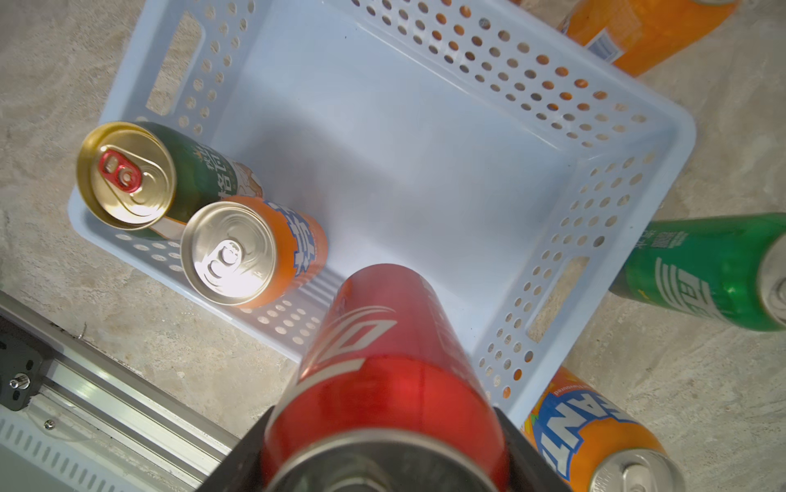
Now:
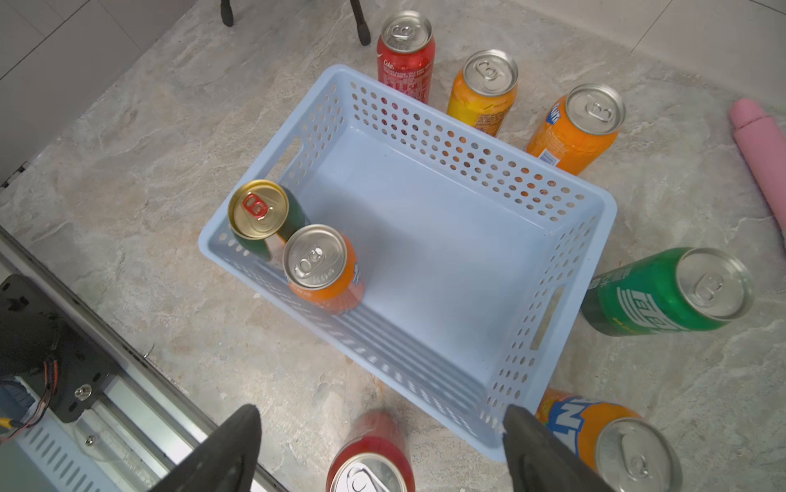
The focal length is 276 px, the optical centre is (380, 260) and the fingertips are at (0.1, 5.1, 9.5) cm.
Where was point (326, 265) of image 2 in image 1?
[248, 265]
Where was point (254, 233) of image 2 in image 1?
[131, 219]
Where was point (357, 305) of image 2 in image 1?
[321, 270]
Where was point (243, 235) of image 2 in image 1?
[116, 222]
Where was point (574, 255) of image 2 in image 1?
[609, 212]
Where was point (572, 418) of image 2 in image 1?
[568, 431]
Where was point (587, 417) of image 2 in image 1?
[588, 436]
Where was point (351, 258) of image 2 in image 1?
[287, 248]
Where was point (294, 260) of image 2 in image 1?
[201, 260]
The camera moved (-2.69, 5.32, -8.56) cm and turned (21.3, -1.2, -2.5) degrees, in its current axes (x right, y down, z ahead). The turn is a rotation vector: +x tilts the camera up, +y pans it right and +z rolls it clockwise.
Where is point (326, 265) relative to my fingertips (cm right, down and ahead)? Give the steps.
Match in image 1: (248, 265)
Lens distortion: small
With the camera's turn undone = (248, 265) rotated by (-21.3, 1.2, 2.5) degrees = (243, 366)
Parallax in y = 366 - 265 = 101 px
Pixels from centre = 366 - 260 = 106 px
Depth = (focal length · move down - pixels from centre · move ahead) / parallax = (276 · 5.32 - 106 · (-8.56)) / 101 = (1468.32 - (-907.36)) / 101 = 2375.68 / 101 = 23.5 cm
Right of the camera ≈ -4.7 cm
Down from the camera ≈ 0.3 cm
From the fingertips = (right, down, depth) - fingertips = (-4.7, 0.3, 23.5) - (0.1, 5.1, 9.5) = (-4.8, -4.8, 14.0) cm
Between the fingers? no
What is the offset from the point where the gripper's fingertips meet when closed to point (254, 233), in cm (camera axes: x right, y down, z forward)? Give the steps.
Match in image 1: (131, 219)
Lens distortion: small
With the camera's turn undone = (131, 219) rotated by (-21.3, 1.2, 2.5) degrees = (139, 312)
Parallax in x = 139 - 254 = -115 px
Pixels from centre = 139 - 380 = -241 px
Depth = (focal length · move right - pixels from centre · move ahead) / parallax = (276 · (-2.69) - (-241) · (-8.56)) / (-115) = (-742.44 - 2062.96) / (-115) = -2805.4 / (-115) = 24.4 cm
Right of the camera ≈ -11.2 cm
Down from the camera ≈ -2.2 cm
From the fingertips = (right, down, depth) - fingertips = (-11.2, -2.2, 24.4) - (0.1, 5.1, 9.5) = (-11.3, -7.3, 14.9) cm
Between the fingers? no
